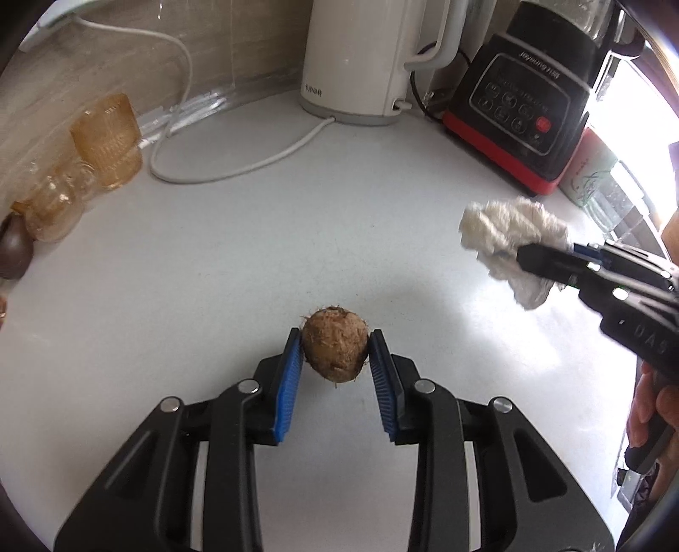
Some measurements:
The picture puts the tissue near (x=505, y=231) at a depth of 0.115 m.
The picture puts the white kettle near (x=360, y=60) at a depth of 0.217 m.
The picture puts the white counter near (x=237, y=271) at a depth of 0.170 m.
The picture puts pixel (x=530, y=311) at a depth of 0.182 m.
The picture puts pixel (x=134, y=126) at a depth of 0.176 m.
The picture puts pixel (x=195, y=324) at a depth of 0.148 m.
